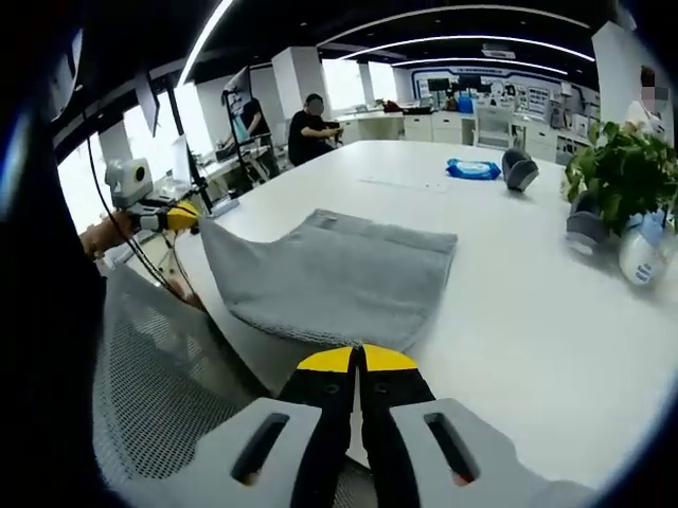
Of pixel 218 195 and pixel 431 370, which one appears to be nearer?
pixel 431 370

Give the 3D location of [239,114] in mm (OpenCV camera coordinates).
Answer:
(-1025, -1231, 1625)

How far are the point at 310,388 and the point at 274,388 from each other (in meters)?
0.21

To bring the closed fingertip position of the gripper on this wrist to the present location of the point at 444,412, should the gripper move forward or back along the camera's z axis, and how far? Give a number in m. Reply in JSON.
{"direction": "back", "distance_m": 0.078}

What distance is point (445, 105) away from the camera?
2.86m

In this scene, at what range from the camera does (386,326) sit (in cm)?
25.6

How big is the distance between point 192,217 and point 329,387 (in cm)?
30.4

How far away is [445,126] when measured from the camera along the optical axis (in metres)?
2.27

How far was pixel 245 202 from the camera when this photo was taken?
0.76 metres

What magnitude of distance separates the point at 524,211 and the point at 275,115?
5320 mm

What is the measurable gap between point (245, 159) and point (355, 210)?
2.10m

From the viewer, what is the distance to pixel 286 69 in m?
3.40

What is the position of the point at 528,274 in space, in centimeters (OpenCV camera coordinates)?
(28.4, 4.3, 27.5)

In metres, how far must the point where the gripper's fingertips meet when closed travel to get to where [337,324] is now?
0.14

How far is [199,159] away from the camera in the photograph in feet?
8.76

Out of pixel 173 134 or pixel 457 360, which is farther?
pixel 173 134

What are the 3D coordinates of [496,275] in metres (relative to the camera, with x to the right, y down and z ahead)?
(0.226, 0.044, 0.294)

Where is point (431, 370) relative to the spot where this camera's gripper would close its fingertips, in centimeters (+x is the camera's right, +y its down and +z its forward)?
(7.8, 8.1, 8.2)

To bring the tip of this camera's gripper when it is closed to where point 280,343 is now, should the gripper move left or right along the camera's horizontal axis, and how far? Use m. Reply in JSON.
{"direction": "left", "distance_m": 0.108}

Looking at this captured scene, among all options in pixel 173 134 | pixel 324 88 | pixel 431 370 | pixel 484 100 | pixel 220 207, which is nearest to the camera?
pixel 431 370

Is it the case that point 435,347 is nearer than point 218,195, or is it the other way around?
point 435,347

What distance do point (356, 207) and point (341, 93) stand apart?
5897 mm

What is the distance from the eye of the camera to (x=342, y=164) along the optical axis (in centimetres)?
89.9

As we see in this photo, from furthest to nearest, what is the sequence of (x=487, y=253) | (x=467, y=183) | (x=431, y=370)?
1. (x=467, y=183)
2. (x=487, y=253)
3. (x=431, y=370)

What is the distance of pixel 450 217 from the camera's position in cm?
44.2

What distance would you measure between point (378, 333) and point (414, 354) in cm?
5.0

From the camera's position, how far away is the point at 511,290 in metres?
0.26
